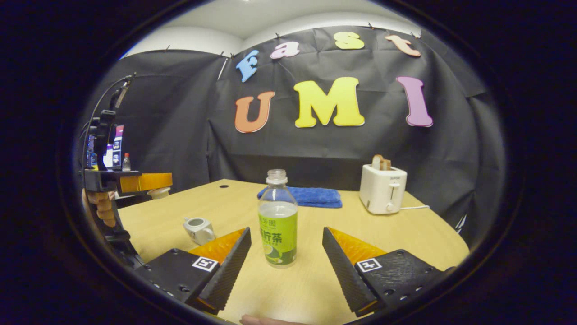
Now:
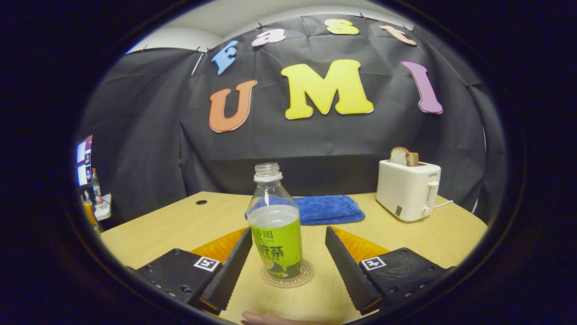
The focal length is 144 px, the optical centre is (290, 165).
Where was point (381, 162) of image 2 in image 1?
[364, 166]
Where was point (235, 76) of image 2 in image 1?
[256, 85]
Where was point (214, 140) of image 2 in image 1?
[238, 138]
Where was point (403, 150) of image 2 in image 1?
[379, 157]
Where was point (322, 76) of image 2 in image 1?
[326, 93]
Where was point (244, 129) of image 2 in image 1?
[263, 132]
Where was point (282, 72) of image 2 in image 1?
[294, 87]
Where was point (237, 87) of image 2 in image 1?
[258, 96]
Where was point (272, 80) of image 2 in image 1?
[286, 93]
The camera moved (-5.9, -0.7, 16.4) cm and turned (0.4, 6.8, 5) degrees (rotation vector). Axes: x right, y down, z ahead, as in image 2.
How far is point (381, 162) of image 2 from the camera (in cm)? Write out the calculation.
Same point in image 1: (364, 166)
Lens distortion: too large to triangulate
Depth ≈ 38.9 cm
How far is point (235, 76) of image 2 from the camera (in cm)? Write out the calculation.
Same point in image 1: (256, 85)
Lens distortion: too large to triangulate
Depth ≈ 63.9 cm
